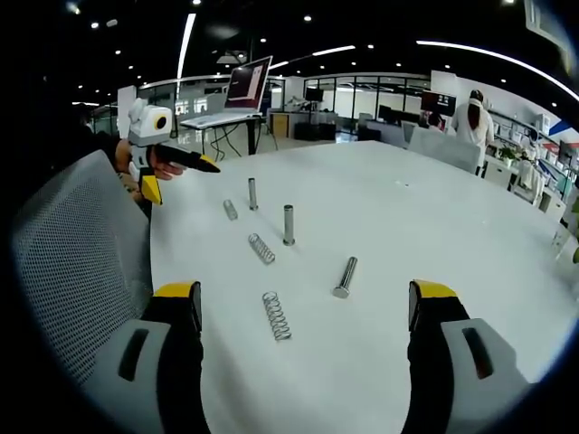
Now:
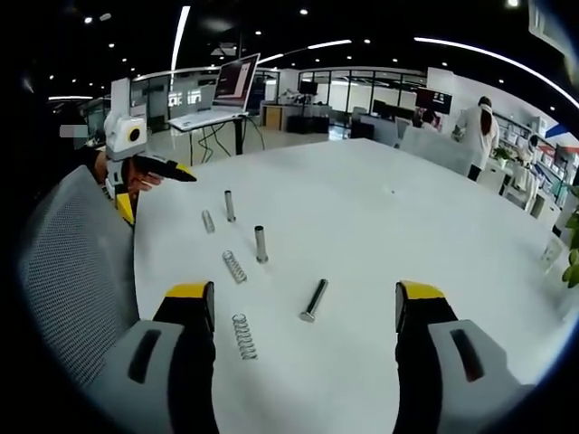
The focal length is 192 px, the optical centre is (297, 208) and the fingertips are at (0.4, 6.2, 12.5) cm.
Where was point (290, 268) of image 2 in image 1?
[318, 249]
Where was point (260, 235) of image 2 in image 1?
[289, 214]
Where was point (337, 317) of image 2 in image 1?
[369, 292]
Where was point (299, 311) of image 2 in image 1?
[333, 286]
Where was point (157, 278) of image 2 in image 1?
[179, 262]
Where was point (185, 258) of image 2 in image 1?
[209, 242]
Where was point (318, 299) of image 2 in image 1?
[349, 275]
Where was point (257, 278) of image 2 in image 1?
[285, 259]
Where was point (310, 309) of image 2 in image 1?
[343, 284]
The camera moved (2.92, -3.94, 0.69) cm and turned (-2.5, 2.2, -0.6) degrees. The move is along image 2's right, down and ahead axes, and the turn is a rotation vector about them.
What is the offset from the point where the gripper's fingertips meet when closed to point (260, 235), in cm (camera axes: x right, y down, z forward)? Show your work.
Match in image 1: (289, 214)
Lens distortion: small
With the camera's turn undone = (289, 214) rotated by (2.5, -2.2, 0.6) degrees = (282, 206)
Disparity in y = 206 − 235 = -29 px
Pixels from centre = 206 − 208 = -2 px
Depth = (focal length × move down − pixels from centre × move ahead) ÷ disparity = (192 × (-3.94) − (-2) × 0.69) ÷ (-29) = (-756.48 − (-1.38)) ÷ (-29) = -755.1 ÷ (-29) = 26.0 cm
Right of the camera = (x − centre x) × depth ÷ focal length = (260 − 297) × 26.0 ÷ 192 = -5.0 cm
Down from the camera = (y − centre y) × depth ÷ focal length = (235 − 208) × 26.0 ÷ 192 = 3.7 cm
From the fingertips = (right, down, depth) − fingertips = (-5.0, 3.7, 26.0) − (0.4, 6.2, 12.5) = (-5.4, -2.5, 13.5) cm
Would closing now pinch that exact spot? no
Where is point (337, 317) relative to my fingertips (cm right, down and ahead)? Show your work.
Match in image 1: (369, 292)
Lens distortion: too large to triangulate
Depth ≈ 19.8 cm
Right of the camera ≈ 4.9 cm
Down from the camera ≈ 13.0 cm
From the fingertips = (right, down, depth) − fingertips = (4.9, 13.0, 19.8) − (0.4, 6.2, 12.5) = (4.5, 6.8, 7.3) cm
Would closing now pinch that exact spot? no
